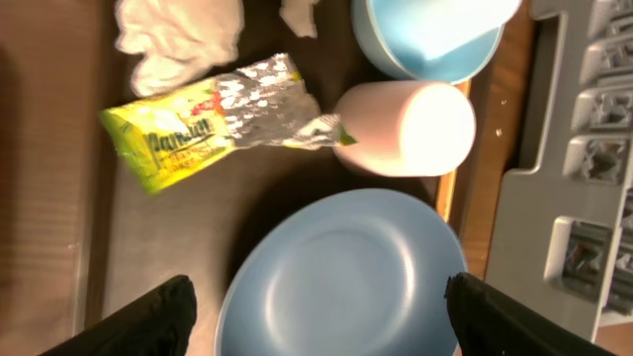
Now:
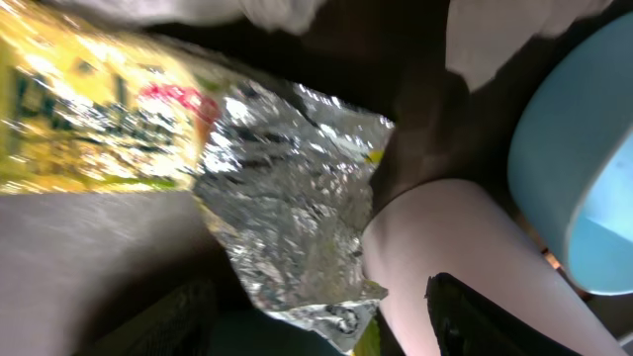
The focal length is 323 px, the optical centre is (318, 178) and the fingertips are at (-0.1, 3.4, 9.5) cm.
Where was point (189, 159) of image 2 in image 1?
[222, 132]
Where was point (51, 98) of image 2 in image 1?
[160, 138]
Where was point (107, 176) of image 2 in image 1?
[196, 161]
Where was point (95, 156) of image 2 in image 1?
[187, 155]
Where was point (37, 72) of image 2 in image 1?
[150, 132]
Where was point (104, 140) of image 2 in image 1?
[187, 146]
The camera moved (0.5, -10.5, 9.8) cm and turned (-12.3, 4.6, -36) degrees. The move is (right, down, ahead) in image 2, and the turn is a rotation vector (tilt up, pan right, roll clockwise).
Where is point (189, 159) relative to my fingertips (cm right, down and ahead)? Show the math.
Match in image 1: (222, 132)
Lens distortion: small
Without the rotation = (222, 132) rotated by (12.3, -4.6, 36) degrees = (259, -2)
Parallax in y = -2 - 159 = -161 px
Pixels from centre = -2 - 178 = -180 px
Depth = (focal length × move down - pixels from centre × move ahead) / parallax = (323 × (-10.5) - (-180) × 9.8) / (-161) = (-3391.5 - (-1764)) / (-161) = -1627.5 / (-161) = 10.1 cm
Right of the camera = (x - centre x) × depth / focal length = (189 - 318) × 10.1 / 323 = -4.0 cm
Down from the camera = (y - centre y) × depth / focal length = (159 - 178) × 10.1 / 323 = -0.6 cm
From the fingertips = (right, down, depth) - fingertips = (-4.0, -0.6, 10.1) - (-0.1, 3.4, 9.5) = (-3.9, -4.0, 0.6) cm
Between the fingers? no
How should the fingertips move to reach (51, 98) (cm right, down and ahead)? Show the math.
Match in image 1: (160, 138)
Lens distortion: small
Without the rotation = (160, 138) rotated by (12.3, -4.6, 36) degrees = (197, -42)
Parallax in x = 197 - 51 = 146 px
Pixels from centre = 197 - 318 = -121 px
Depth = (focal length × move right - pixels from centre × move ahead) / parallax = (323 × 0.5 - (-121) × 9.8) / 146 = (161.5 - (-1185.8)) / 146 = 1347.3 / 146 = 9.2 cm
Right of the camera ≈ -7.8 cm
Down from the camera ≈ -2.3 cm
From the fingertips = (right, down, depth) - fingertips = (-7.8, -2.3, 9.2) - (-0.1, 3.4, 9.5) = (-7.7, -5.7, -0.3) cm
Between the fingers? no
